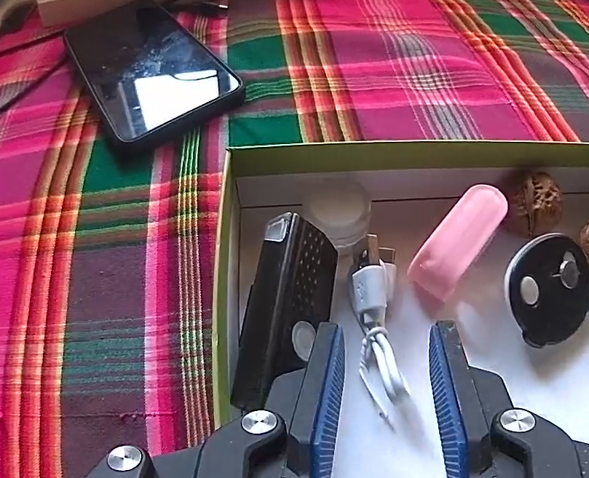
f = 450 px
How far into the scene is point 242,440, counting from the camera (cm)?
7.7cm.
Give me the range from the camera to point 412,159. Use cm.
16.9cm.
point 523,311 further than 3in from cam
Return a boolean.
True
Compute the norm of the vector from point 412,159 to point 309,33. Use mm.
146mm.
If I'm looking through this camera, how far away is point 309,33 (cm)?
26.8cm.
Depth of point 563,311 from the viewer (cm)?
14.5cm.
